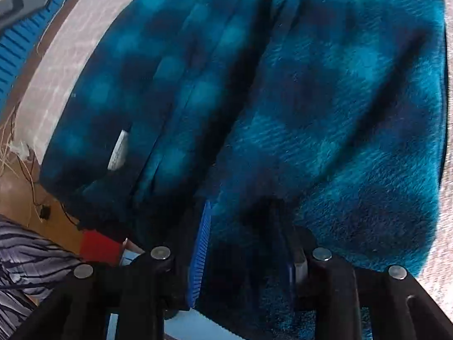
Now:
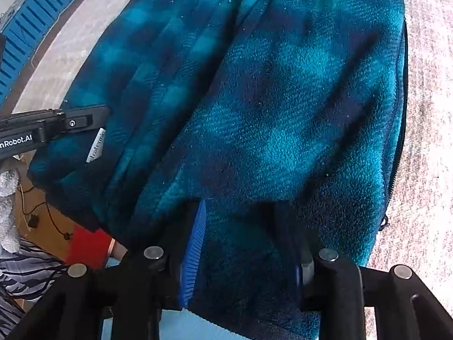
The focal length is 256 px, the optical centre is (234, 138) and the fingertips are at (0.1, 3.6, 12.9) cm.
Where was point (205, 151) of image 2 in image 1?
[248, 166]
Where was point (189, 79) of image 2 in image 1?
[220, 75]
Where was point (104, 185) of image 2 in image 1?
[130, 193]
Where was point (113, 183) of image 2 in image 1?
[140, 191]
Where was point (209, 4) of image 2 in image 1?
out of view
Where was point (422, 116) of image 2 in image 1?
out of view
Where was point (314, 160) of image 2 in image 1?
[369, 175]
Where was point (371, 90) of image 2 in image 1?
[423, 96]
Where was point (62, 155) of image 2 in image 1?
[78, 157]
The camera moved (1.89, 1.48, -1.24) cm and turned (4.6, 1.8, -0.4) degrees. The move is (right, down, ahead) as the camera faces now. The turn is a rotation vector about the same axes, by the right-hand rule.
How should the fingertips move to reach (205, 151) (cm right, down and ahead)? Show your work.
Match in image 1: (248, 166)
Lens distortion: small
Corrected for the turn = (248, 166) rotated by (-4.6, -1.8, 0.4) degrees = (240, 187)
Shift in y = 187 − 151 = 36 px
Pixels from centre = 187 − 138 = 49 px
Depth = (focal length × move down − pixels from centre × move ahead) ÷ shift = (256 × 1.48 − 49 × (-1.24)) ÷ 36 = (378.88 − (-60.76)) ÷ 36 = 439.64 ÷ 36 = 12.2 cm
Right of the camera = (x − centre x) × depth ÷ focal length = (205 − 234) × 12.2 ÷ 256 = -1.4 cm
Down from the camera = (y − centre y) × depth ÷ focal length = (151 − 138) × 12.2 ÷ 256 = 0.6 cm
From the fingertips = (right, down, depth) − fingertips = (-1.4, 0.6, 12.2) − (0.1, 3.6, 12.9) = (-1.5, -3.0, -0.7) cm
If I closed now, would that point be between the fingertips? no
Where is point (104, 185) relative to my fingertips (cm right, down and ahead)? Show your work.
Match in image 1: (130, 193)
Lens distortion: noticeable, but triangulation still works here
Corrected for the turn = (130, 193) rotated by (-4.6, -1.8, 0.4) degrees = (118, 215)
Shift in y = 215 − 185 = 30 px
Pixels from centre = 215 − 138 = 77 px
Depth = (focal length × move down − pixels from centre × move ahead) ÷ shift = (256 × 1.48 − 77 × (-1.24)) ÷ 30 = (378.88 − (-95.48)) ÷ 30 = 474.36 ÷ 30 = 15.8 cm
Right of the camera ≈ -9.0 cm
Down from the camera ≈ 3.3 cm
From the fingertips = (right, down, depth) − fingertips = (-9.0, 3.3, 15.8) − (0.1, 3.6, 12.9) = (-9.1, -0.3, 2.9) cm
If I closed now, would that point be between the fingertips? no
